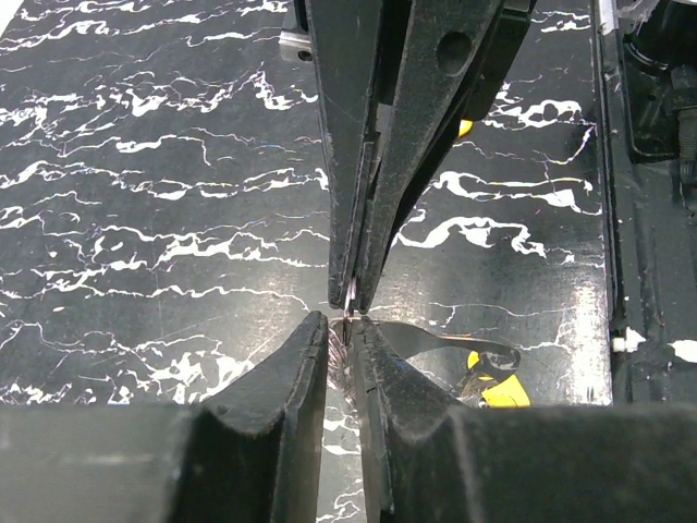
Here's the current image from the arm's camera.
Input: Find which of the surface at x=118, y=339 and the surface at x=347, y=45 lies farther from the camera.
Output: The surface at x=118, y=339.
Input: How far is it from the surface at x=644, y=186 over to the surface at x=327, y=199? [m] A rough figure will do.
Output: 0.22 metres.
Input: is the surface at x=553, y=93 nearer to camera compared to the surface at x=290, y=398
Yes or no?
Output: No.
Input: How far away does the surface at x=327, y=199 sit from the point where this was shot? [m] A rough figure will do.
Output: 0.37 metres.
